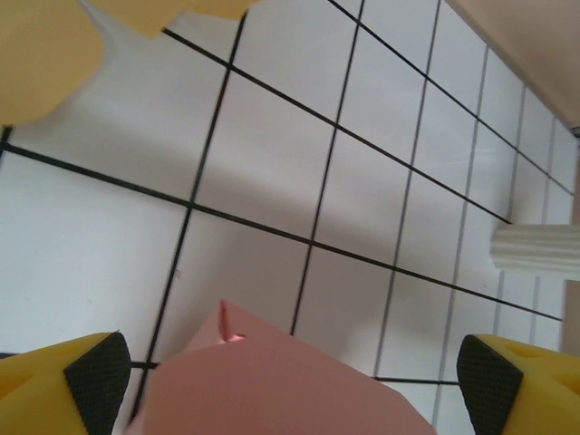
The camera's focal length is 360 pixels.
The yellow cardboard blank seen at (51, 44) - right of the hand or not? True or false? false
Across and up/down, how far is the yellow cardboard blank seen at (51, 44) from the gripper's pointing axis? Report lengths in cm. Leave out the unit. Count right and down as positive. -12.5, -7.2
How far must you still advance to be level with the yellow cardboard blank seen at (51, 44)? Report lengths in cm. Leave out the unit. 13.6
